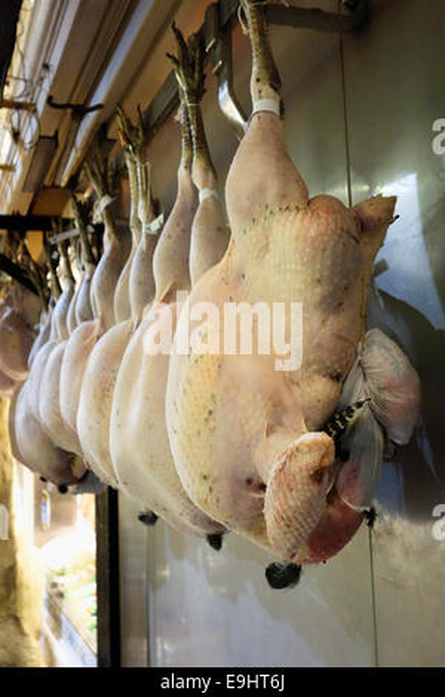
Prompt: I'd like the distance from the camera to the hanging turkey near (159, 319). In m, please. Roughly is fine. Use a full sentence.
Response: The estimated depth of the hanging turkey near (159, 319) from the camera is 1.3 metres.

